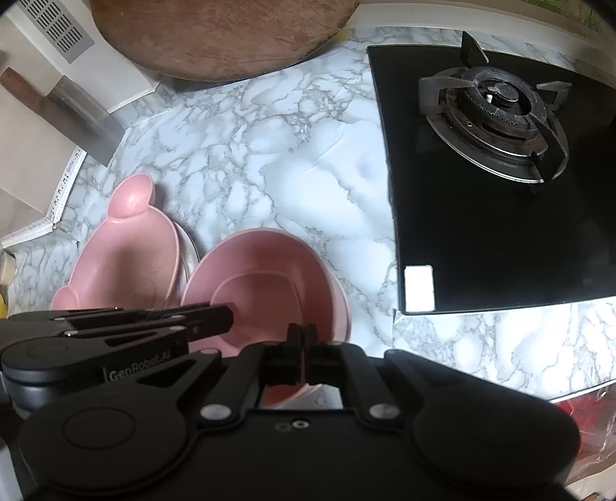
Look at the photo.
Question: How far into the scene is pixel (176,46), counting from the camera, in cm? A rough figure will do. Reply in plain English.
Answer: The depth of pixel (176,46) is 31 cm.

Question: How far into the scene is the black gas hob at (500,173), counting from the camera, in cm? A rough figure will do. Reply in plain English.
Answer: The depth of the black gas hob at (500,173) is 23 cm.

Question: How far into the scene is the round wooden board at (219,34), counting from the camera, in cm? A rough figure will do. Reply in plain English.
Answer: The depth of the round wooden board at (219,34) is 31 cm.

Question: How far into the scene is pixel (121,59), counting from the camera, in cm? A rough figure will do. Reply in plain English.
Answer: The depth of pixel (121,59) is 31 cm.

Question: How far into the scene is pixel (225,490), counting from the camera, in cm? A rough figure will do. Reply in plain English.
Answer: The depth of pixel (225,490) is 3 cm.

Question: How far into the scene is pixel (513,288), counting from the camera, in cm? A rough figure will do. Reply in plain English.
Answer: The depth of pixel (513,288) is 20 cm.

